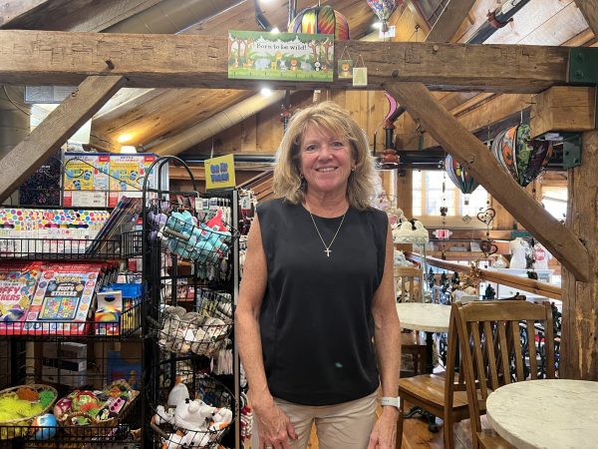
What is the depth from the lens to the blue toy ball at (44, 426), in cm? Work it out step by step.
Opposite edges: (45, 413), (45, 440)
Physical size parallel to the image plane: about 12.6 cm
Size in the image = 440 - 413 = 27 px
Focal length: about 470 px
Distance = focal length * physical size / size in the image = 470 * 12.6 / 27 = 219.3 cm
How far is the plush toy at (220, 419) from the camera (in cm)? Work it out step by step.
Opposite edges: (211, 418), (232, 418)
Physical size parallel to the image plane: about 9.3 cm
Size in the image = 232 - 211 = 21 px
Distance = focal length * physical size / size in the image = 470 * 9.3 / 21 = 208.1 cm
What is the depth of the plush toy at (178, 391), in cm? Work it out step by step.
Opposite edges: (182, 377), (167, 404)
Physical size parallel to the image plane: about 14.3 cm
Size in the image = sqrt((182 - 167)^2 + (404 - 377)^2) = 31 px
Distance = focal length * physical size / size in the image = 470 * 14.3 / 31 = 216.8 cm
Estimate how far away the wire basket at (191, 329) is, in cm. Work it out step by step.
Opposite edges: (160, 327), (232, 327)
Physical size parallel to the image plane: about 31.3 cm
Size in the image = 232 - 160 = 72 px
Distance = focal length * physical size / size in the image = 470 * 31.3 / 72 = 204.3 cm
